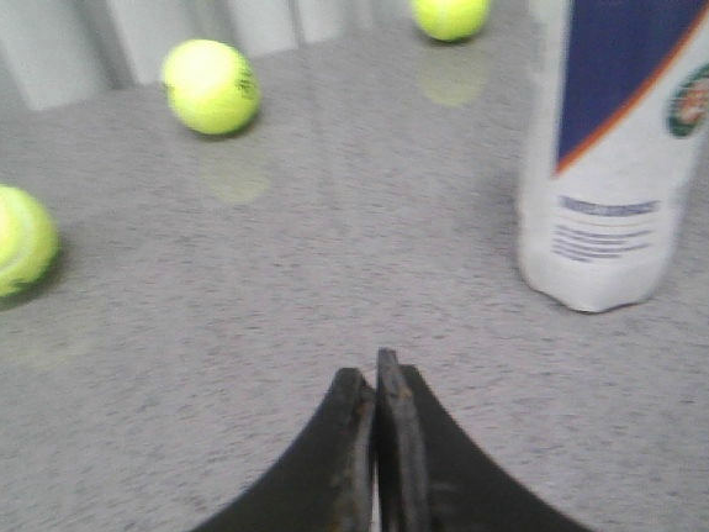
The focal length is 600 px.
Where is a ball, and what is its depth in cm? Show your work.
Location: (209, 80)
Opposite edges: (167, 100), (253, 72)
Size in pixels = √((253 − 167)² + (100 − 72)²) = 90 px
Physical size ≈ 6.9 cm
Distance from the camera = focal length × physical size ÷ size in pixels = 600 × 6.9 ÷ 90 = 46.0 cm
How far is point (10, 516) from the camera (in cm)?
26.6
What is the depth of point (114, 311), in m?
0.356
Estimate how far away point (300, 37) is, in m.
0.605
